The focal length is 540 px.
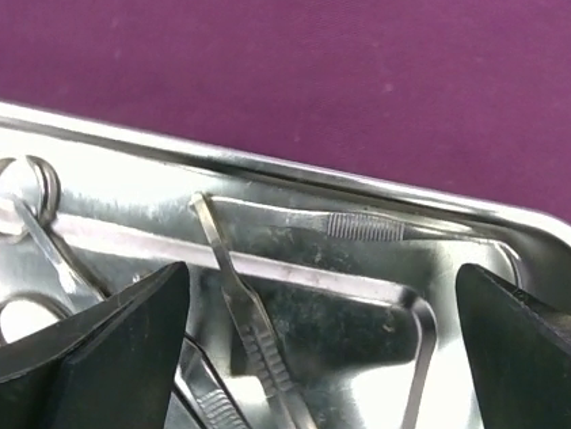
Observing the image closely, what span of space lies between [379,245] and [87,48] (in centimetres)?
10.6

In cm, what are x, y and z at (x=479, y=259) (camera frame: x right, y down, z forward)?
(6.0, 1.4, 16.2)

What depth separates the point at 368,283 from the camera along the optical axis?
16.4cm

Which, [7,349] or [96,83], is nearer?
[7,349]

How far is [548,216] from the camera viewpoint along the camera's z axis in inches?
5.77

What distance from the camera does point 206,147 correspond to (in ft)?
0.532

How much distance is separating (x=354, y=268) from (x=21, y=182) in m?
0.105

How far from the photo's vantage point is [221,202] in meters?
0.165

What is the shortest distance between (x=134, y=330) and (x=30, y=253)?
78mm

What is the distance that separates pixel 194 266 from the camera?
167 mm

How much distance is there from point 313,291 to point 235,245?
28mm

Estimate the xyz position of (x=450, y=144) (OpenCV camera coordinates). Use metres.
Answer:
(0.051, -0.021, 0.160)

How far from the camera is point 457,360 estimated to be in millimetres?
164

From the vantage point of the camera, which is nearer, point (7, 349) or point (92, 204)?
point (7, 349)

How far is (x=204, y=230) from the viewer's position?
0.545 feet

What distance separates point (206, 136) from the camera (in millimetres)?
164

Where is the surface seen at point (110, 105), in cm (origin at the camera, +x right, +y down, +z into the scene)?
(-5.3, -3.3, 16.5)

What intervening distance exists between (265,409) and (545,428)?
100mm

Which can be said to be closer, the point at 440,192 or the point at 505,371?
the point at 505,371

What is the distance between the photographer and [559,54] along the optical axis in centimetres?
15.6

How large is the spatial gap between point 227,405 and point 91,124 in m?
0.096
